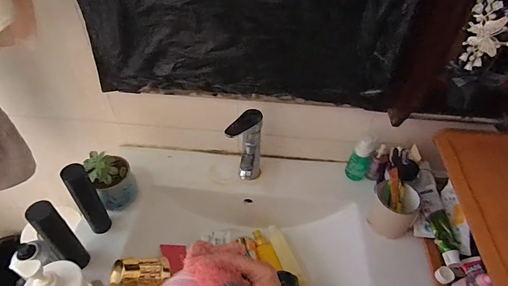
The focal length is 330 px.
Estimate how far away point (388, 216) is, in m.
0.652
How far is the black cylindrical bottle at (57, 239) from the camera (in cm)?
57.9
